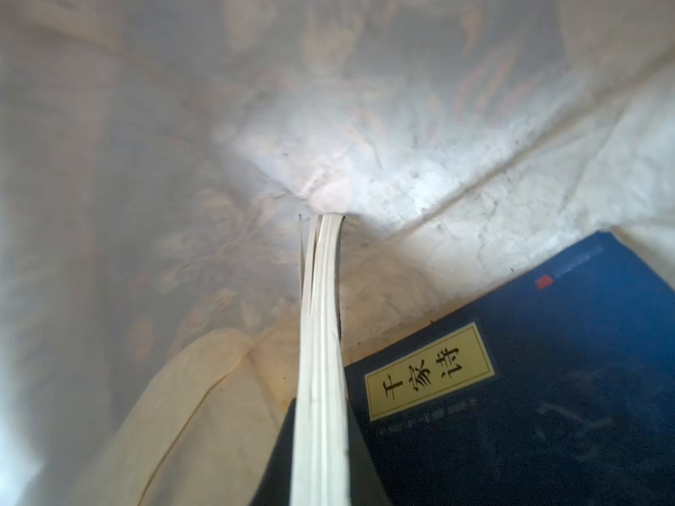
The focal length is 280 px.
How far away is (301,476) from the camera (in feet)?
0.21

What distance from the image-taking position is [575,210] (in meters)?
0.11

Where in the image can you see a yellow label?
(430, 371)

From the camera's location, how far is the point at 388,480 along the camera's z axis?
0.13 meters

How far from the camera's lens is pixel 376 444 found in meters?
0.15

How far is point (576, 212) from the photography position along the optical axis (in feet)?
0.36

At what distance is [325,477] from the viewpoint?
0.213ft

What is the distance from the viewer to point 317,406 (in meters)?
0.08

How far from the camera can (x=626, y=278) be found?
4.19 inches
